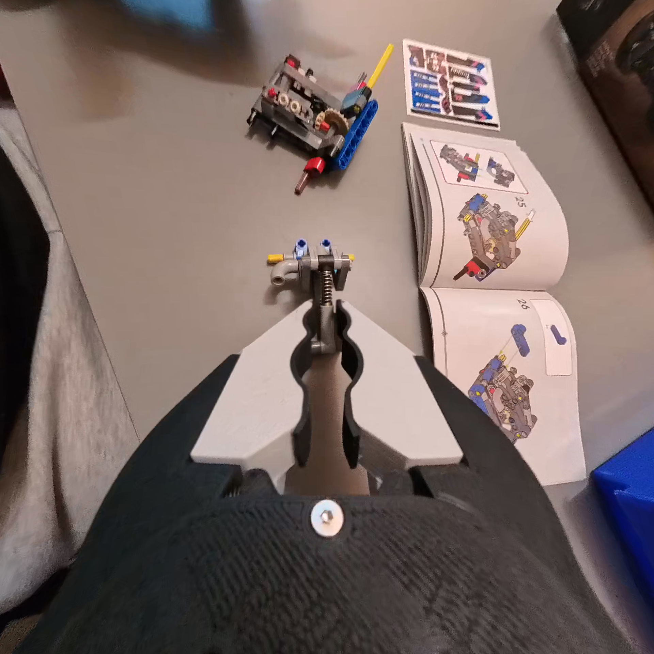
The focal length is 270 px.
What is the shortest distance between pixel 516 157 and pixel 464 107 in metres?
0.062

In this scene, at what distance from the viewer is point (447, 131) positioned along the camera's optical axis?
0.729 ft

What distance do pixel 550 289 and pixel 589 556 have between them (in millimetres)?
178

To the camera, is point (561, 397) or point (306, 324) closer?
point (306, 324)

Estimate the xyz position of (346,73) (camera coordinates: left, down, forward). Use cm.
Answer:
(-1.5, -20.0, 21.7)

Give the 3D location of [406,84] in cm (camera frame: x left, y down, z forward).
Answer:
(-6.6, -20.0, 22.6)

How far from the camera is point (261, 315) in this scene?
6.56 inches

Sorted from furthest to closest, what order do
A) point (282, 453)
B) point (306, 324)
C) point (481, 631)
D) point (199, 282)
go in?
point (199, 282), point (306, 324), point (282, 453), point (481, 631)

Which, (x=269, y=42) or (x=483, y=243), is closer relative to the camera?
(x=483, y=243)

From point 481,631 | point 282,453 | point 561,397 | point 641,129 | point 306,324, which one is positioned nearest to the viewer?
point 481,631

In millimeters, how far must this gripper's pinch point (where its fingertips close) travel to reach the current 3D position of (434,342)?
75

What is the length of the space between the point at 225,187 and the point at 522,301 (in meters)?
0.216

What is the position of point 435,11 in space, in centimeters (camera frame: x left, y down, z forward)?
(-9.9, -28.7, 25.0)

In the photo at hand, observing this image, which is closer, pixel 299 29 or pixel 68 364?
pixel 68 364

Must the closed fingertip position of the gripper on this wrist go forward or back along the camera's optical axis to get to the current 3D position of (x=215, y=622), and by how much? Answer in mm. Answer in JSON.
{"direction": "back", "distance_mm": 114}

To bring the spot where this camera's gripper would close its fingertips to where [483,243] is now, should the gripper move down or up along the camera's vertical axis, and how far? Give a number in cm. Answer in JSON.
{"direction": "up", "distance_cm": 4.1}

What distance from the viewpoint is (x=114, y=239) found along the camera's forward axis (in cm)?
16.0

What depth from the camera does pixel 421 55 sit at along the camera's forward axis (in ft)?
0.774

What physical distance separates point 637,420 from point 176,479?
0.295 metres

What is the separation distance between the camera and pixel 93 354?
0.596 feet

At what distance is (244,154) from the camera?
0.186 metres

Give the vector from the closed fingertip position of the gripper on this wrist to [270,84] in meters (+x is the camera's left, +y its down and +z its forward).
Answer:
(0.037, -0.146, 0.029)

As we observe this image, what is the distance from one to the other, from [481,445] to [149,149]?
0.234 m

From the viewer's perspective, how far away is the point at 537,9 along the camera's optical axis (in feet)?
0.912

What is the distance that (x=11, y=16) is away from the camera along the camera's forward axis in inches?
6.91

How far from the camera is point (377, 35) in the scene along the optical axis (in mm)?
231
